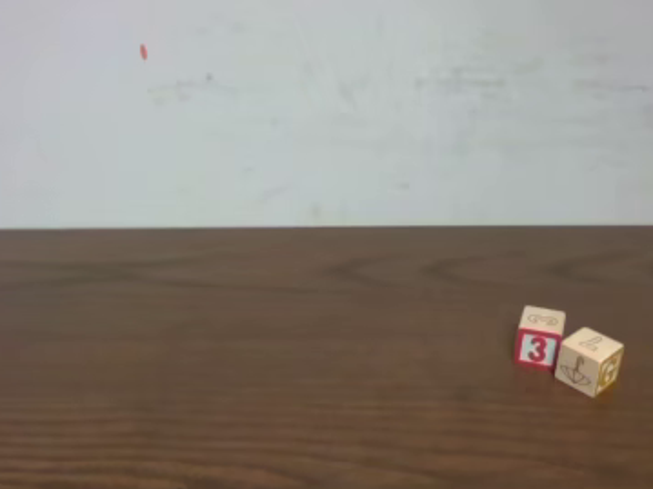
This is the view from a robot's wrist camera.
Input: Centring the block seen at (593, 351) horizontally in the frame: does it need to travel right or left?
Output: left
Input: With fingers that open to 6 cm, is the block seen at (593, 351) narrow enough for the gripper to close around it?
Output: yes
